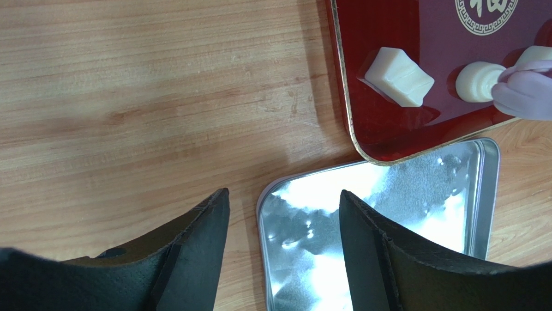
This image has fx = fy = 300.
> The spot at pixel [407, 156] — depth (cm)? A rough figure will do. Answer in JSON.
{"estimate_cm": 18}
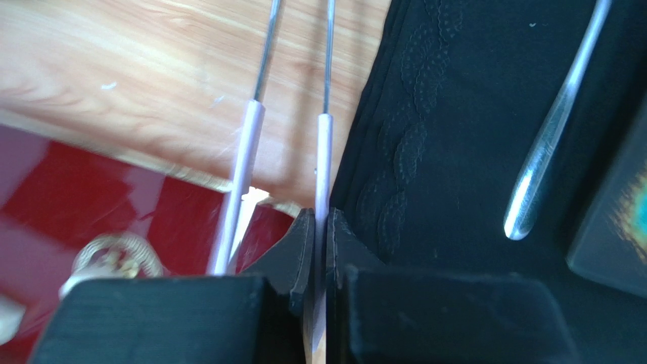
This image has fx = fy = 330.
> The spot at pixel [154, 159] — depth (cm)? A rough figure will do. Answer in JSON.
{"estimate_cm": 19}
